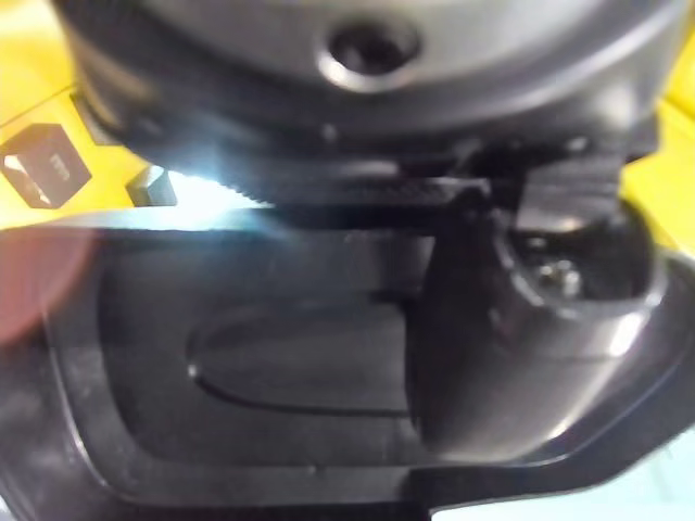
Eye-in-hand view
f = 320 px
[request] In three-dimensional space, how far apart are the spot at pixel (x=494, y=421) and the spot at pixel (x=673, y=284), in mm? A rough figure will do. Just the number.
[reply] 97
[request] Where along the depth axis is the spot at pixel (x=675, y=386), counting from the camera, in mm? A rough figure will do. Just the number.
[reply] 138
[request] What's the distance to the spot at pixel (x=86, y=321) from the camera position, in mm? A rough figure will do. Just the number.
[reply] 105
[request] How much is the distance from the spot at pixel (x=86, y=321) to the spot at pixel (x=675, y=386), in mm? A rough figure will do. Just the number.
[reply] 229
[request] how far is the spot at pixel (x=222, y=296) from the spot at pixel (x=68, y=335) in real life
I need it in mm. A rough figure will do. Just the number.
[reply] 56
[request] how far away is the spot at pixel (x=258, y=71) from the camera in this shot
I need it in mm. A rough figure will do. Just the number.
[reply] 42
